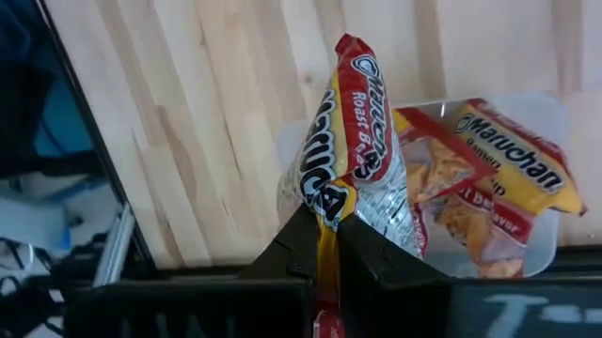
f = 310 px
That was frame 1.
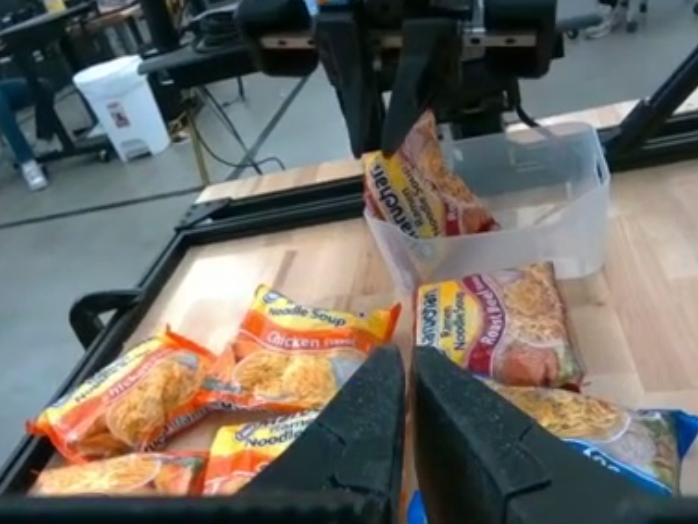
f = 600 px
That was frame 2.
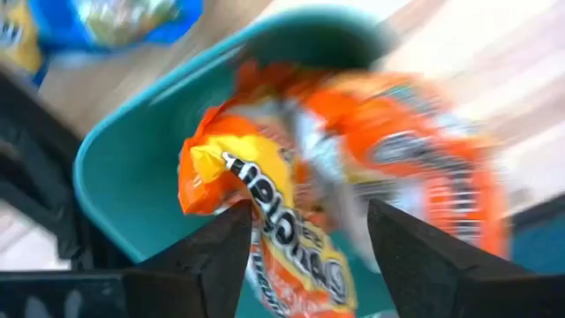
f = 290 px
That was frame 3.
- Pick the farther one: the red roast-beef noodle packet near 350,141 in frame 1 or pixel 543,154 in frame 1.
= pixel 543,154 in frame 1
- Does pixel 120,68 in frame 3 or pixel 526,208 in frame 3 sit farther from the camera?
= pixel 526,208 in frame 3
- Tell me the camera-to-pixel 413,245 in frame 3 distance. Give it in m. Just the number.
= 0.075
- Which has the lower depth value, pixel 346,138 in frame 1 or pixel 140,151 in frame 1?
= pixel 346,138 in frame 1
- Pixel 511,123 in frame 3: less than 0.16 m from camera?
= no
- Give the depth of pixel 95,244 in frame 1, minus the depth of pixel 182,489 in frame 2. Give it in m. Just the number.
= 0.065
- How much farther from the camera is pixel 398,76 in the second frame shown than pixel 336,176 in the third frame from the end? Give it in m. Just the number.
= 0.238
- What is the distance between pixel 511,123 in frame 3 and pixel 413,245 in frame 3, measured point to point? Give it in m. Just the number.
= 0.182
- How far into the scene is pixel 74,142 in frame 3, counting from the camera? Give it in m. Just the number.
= 0.193
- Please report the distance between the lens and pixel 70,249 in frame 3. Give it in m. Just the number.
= 0.164
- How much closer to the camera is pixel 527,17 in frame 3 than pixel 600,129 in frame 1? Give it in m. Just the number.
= 0.088
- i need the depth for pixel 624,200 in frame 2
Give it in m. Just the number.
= 0.558
